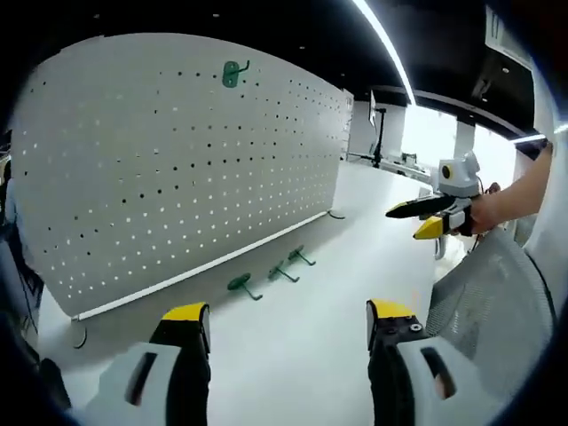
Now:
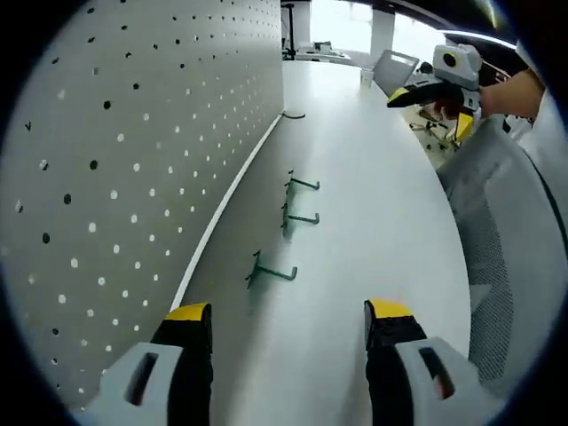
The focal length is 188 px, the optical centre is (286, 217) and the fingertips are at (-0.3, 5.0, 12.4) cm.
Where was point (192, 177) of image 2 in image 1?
[223, 223]
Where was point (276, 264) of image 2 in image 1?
[253, 288]
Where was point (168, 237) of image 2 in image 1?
[193, 243]
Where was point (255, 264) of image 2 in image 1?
[240, 281]
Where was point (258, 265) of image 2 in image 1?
[243, 283]
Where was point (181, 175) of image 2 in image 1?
[217, 218]
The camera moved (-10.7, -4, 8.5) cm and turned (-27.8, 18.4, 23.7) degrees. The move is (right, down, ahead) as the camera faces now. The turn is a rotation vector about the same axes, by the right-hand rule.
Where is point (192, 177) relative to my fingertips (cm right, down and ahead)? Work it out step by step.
Same point in image 1: (223, 223)
Lens distortion: too large to triangulate
Depth by eye ~ 16.4 cm
Right of the camera ~ -9.2 cm
Down from the camera ~ -3.9 cm
From the fingertips = (right, down, depth) - fingertips = (-9.2, -3.9, 16.4) - (-0.3, 5.0, 12.4) = (-8.9, -8.9, 4.0) cm
Would the fingertips close on that exact spot? no
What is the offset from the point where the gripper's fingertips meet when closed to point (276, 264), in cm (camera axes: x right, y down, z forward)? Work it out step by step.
Same point in image 1: (253, 288)
Lens distortion: small
Without the rotation = (253, 288) rotated by (27.8, -18.4, -23.7) degrees = (205, 217)
Disparity in x = 205 - 276 = -71 px
Pixels from centre = 205 - 286 = -81 px
Depth = (focal length * move right - pixels from centre * move ahead) / disparity = (188 * (-10.7) - (-81) * 8.5) / (-71) = (-2011.6 - (-688.5)) / (-71) = -1323.1 / (-71) = 18.6 cm
Right of the camera ~ -1.0 cm
Down from the camera ~ 4.8 cm
From the fingertips = (right, down, depth) - fingertips = (-1.0, 4.8, 18.6) - (-0.3, 5.0, 12.4) = (-0.7, -0.2, 6.2) cm
Would the fingertips close on that exact spot? no
